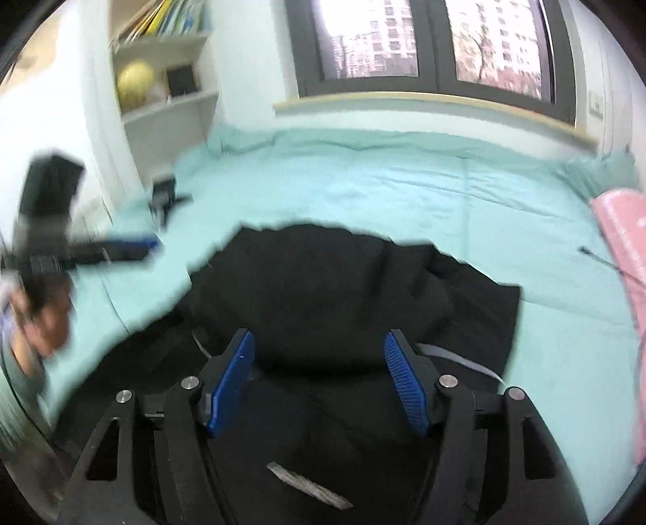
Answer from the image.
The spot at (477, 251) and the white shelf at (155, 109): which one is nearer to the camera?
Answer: spot at (477, 251)
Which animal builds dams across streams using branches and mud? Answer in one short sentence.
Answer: Beavers build dams out of branches and mud.
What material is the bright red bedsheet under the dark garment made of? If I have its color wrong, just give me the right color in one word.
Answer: Turquoise
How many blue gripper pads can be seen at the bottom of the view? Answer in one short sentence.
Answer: There are two blue gripper pads.
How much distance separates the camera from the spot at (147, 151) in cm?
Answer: 85.8
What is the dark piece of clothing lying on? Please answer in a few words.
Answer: A bed
